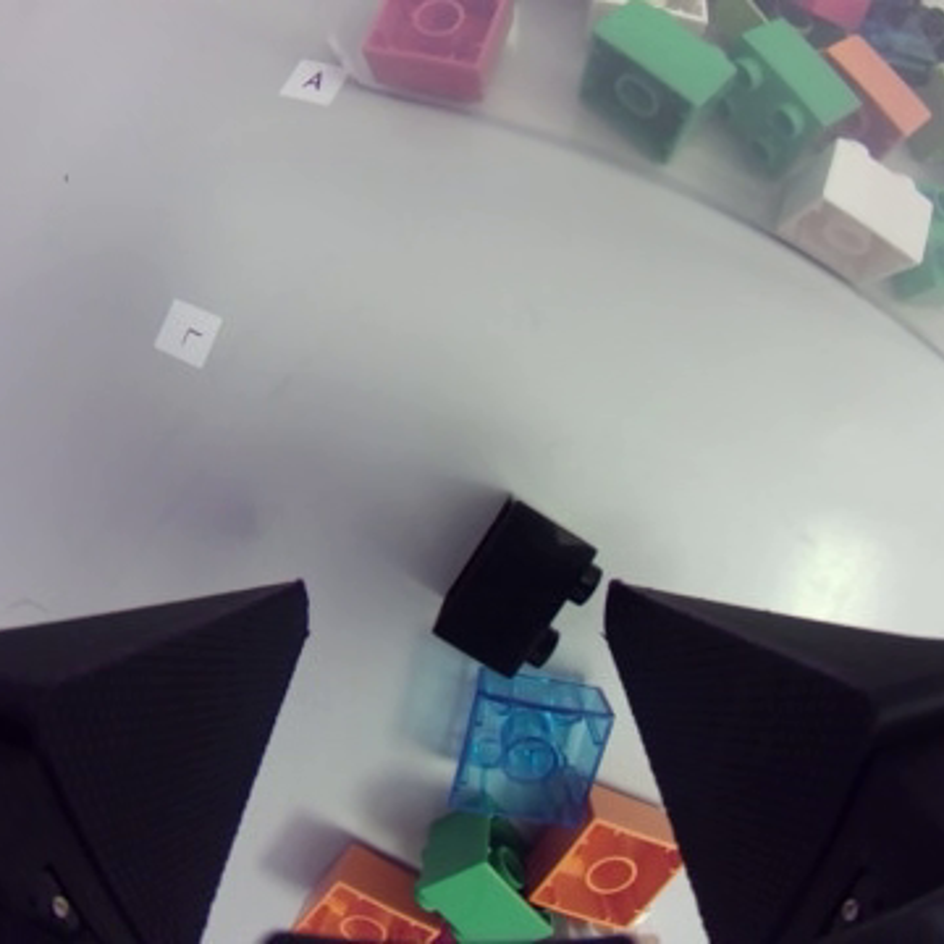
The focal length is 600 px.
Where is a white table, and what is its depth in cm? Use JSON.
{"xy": [43, 213], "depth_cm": 15.7}
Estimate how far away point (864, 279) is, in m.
0.130
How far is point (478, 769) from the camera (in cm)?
12.2
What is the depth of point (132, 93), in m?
0.157
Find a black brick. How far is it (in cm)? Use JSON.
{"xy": [520, 583], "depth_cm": 11.3}
